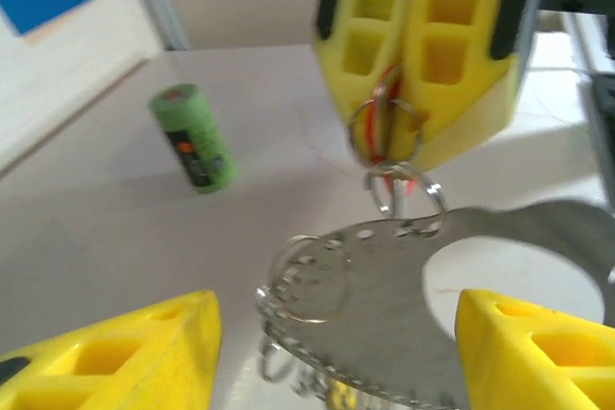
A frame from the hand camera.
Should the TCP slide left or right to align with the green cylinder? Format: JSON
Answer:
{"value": "left"}
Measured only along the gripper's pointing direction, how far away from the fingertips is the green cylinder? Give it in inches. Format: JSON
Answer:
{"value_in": 11.6}
